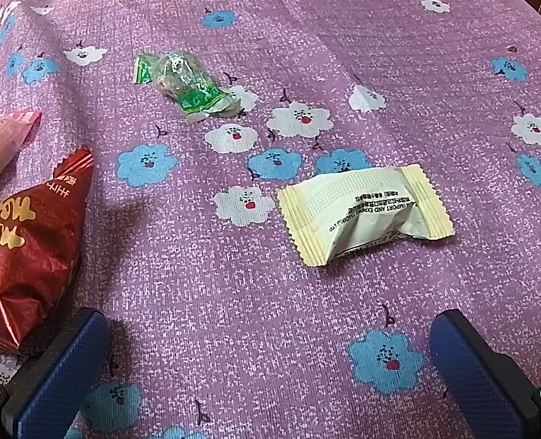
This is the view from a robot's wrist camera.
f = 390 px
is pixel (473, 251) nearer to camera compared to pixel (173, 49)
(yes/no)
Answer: yes
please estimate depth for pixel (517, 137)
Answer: roughly 0.162 m
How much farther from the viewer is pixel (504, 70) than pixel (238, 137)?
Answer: roughly 0.031 m
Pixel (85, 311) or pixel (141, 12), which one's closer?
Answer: pixel (85, 311)
